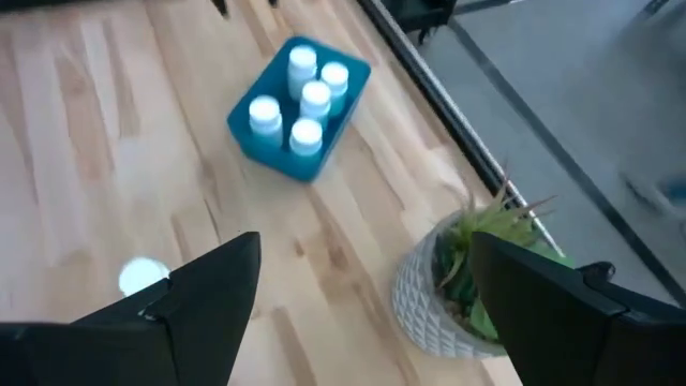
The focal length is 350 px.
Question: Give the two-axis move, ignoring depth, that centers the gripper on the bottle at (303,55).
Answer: left 0.061 m and up 0.062 m

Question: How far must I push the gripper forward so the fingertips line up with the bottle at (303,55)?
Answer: 0.405 m

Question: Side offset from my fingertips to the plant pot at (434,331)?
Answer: right 0.073 m

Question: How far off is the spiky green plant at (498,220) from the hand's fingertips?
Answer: 0.209 m

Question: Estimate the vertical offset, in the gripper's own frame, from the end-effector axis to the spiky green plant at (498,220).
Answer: down 0.066 m

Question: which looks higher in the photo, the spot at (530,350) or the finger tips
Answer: the finger tips

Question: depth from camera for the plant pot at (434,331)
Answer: 0.310 m

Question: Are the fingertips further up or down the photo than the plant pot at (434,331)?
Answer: up

